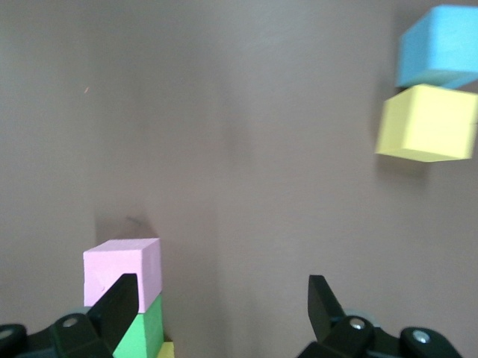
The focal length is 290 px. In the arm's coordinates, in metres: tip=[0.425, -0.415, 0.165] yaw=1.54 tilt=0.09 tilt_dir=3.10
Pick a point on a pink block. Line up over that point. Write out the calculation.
Pink block: at (116, 257)
Going straight down, the gripper lands at: (232, 235)
Gap right in the image ≈ -0.109 m
Gap up in the image ≈ -0.007 m
Image right, in the arm's axes = (cos(yaw), sin(yaw)) = (cos(1.54), sin(1.54)) = (0.031, 1.000)
Image up, in the arm's axes = (-sin(yaw), cos(yaw)) = (-1.000, 0.031)
Move = gap right · image right + gap up · image up = -0.109 · (0.031, 1.000) + (-0.007) · (-1.000, 0.031) = (0.004, -0.109) m
Goal = tip + move = (0.425, -0.415) + (0.004, -0.109) = (0.429, -0.524) m
Distance to move = √(0.004² + (-0.109)²) = 0.109 m
Lined up before moving (within 0.02 m)? 0.109 ≥ 0.02, so no
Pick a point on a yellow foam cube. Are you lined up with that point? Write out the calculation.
Yellow foam cube: at (429, 121)
Going straight down, the gripper lands at: (232, 235)
Gap right in the image ≈ 0.189 m
Gap up in the image ≈ 0.116 m
Image right, in the arm's axes = (cos(yaw), sin(yaw)) = (cos(1.54), sin(1.54)) = (0.031, 1.000)
Image up, in the arm's axes = (-sin(yaw), cos(yaw)) = (-1.000, 0.031)
Move = gap right · image right + gap up · image up = 0.189 · (0.031, 1.000) + 0.116 · (-1.000, 0.031) = (-0.110, 0.193) m
Goal = tip + move = (0.425, -0.415) + (-0.110, 0.193) = (0.315, -0.222) m
Distance to move = √((-0.110)² + 0.193²) = 0.222 m
Lined up (within 0.02 m)? 0.222 ≥ 0.02, so no
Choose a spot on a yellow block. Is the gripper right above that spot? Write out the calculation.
Yellow block: at (168, 346)
Going straight down, the gripper lands at: (232, 235)
Gap right in the image ≈ -0.077 m
Gap up in the image ≈ -0.125 m
Image right, in the arm's axes = (cos(yaw), sin(yaw)) = (cos(1.54), sin(1.54)) = (0.031, 1.000)
Image up, in the arm's axes = (-sin(yaw), cos(yaw)) = (-1.000, 0.031)
Move = gap right · image right + gap up · image up = -0.077 · (0.031, 1.000) + (-0.125) · (-1.000, 0.031) = (0.123, -0.081) m
Goal = tip + move = (0.425, -0.415) + (0.123, -0.081) = (0.548, -0.496) m
Distance to move = √(0.123² + (-0.081)²) = 0.147 m
Lined up (within 0.02 m)? 0.147 ≥ 0.02, so no
